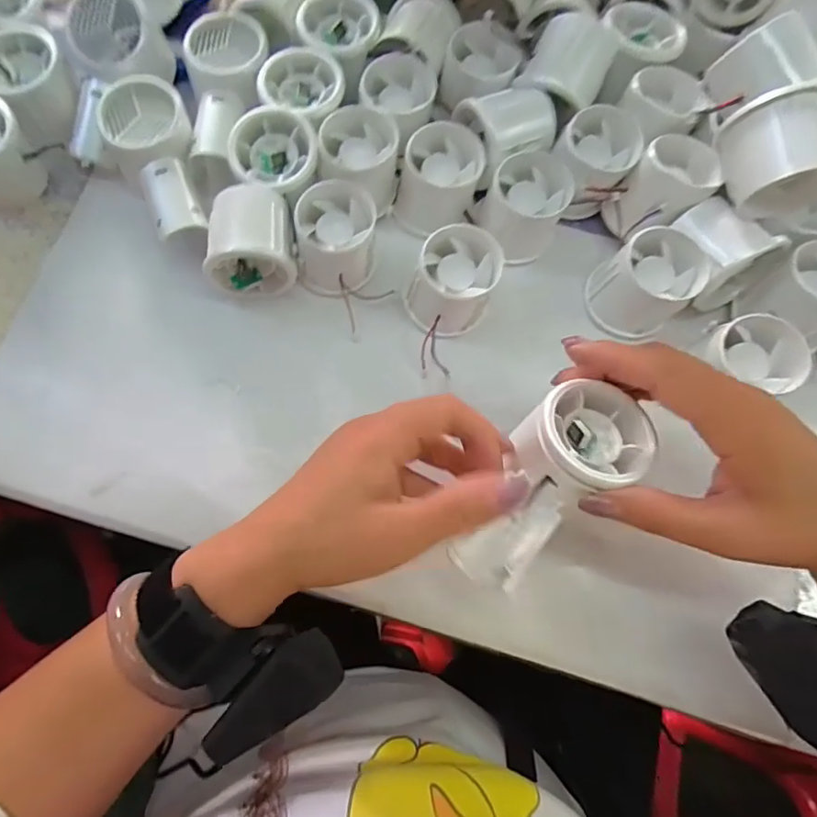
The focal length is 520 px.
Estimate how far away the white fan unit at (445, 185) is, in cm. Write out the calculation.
Opposite edges: (428, 123), (428, 235)
Physical size ≈ 7.6 cm
Size in pixels = 235 - 123 = 112 px
Depth = focal length × physical size / size in pixels = 520 × 7.6 / 112 = 35.3 cm
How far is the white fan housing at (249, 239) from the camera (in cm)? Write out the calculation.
Opposite edges: (249, 183), (249, 295)
Physical size ≈ 7.4 cm
Size in pixels = 295 - 183 = 112 px
Depth = focal length × physical size / size in pixels = 520 × 7.4 / 112 = 34.4 cm
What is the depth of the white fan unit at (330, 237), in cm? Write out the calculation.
Opposite edges: (335, 179), (335, 295)
Physical size ≈ 7.8 cm
Size in pixels = 295 - 179 = 116 px
Depth = focal length × physical size / size in pixels = 520 × 7.8 / 116 = 35.0 cm
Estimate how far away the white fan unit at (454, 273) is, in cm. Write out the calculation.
Opposite edges: (476, 225), (426, 329)
Physical size ≈ 7.5 cm
Size in pixels = √((476 - 426)² + (329 - 225)²) = 115 px
Depth = focal length × physical size / size in pixels = 520 × 7.5 / 115 = 33.9 cm
